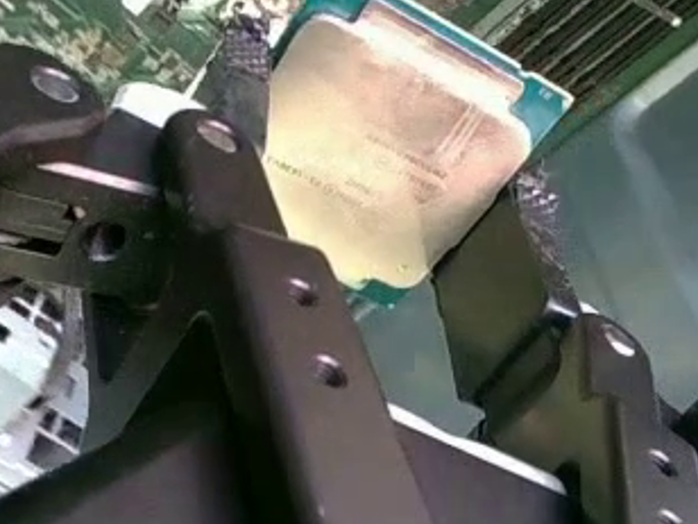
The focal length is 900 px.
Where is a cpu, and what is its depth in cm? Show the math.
Position in the image: (393, 146)
Edge pixels: (270, 77), (488, 208)
Size in pixels = sqrt((488 - 270)^2 + (208 - 77)^2) = 254 px
True size ≈ 4.2 cm
Depth = focal length * true size / size in pixels = 900 * 4.2 / 254 = 14.9 cm
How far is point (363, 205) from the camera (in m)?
0.150
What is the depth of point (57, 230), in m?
0.102
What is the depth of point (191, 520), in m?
0.067
